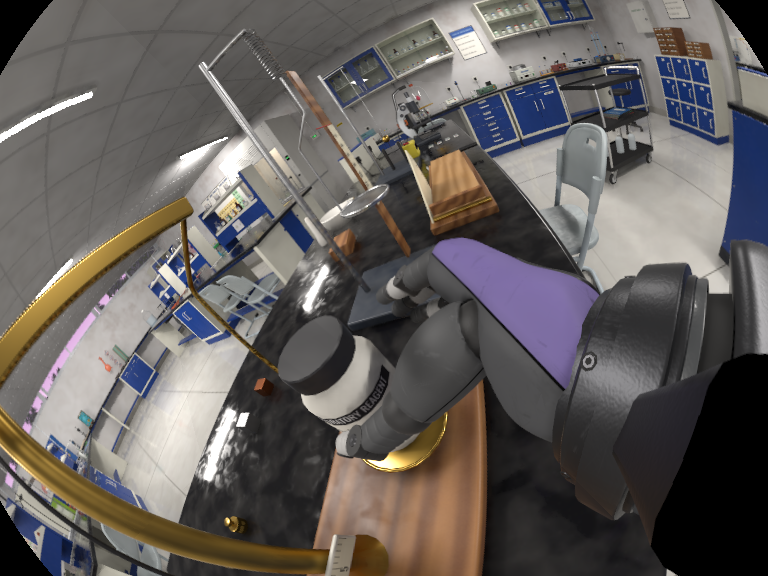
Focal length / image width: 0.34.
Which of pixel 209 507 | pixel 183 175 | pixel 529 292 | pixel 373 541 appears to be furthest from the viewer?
pixel 183 175

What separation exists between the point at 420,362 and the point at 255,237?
106.58 inches

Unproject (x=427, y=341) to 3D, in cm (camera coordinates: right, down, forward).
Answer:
(1.4, 1.7, 8.4)

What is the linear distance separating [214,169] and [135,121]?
361.0 centimetres

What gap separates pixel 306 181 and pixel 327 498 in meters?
3.914

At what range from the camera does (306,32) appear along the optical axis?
177.9 centimetres

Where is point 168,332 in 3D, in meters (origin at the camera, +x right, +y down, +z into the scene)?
(-4.733, 0.977, 4.404)

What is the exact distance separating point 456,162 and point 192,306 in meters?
3.751

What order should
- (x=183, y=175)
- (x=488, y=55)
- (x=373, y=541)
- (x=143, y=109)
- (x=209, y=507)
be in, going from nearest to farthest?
(x=373, y=541), (x=209, y=507), (x=143, y=109), (x=488, y=55), (x=183, y=175)

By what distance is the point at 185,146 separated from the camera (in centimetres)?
250.6

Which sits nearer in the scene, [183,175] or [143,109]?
[143,109]

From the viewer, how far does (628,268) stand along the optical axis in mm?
1051

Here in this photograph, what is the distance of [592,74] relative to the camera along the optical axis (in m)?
2.083

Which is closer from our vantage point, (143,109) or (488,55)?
(143,109)

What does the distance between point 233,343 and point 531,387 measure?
12.643 ft

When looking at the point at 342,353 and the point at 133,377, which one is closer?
the point at 342,353

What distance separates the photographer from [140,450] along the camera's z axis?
250.4 centimetres

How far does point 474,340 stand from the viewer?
7.7cm

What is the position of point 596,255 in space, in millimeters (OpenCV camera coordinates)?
(1308, -200, 1253)

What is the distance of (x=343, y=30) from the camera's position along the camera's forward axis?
2156mm

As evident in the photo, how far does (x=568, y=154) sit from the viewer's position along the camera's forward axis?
858 mm

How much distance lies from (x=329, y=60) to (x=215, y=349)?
15.663ft

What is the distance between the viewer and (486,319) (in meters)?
0.071
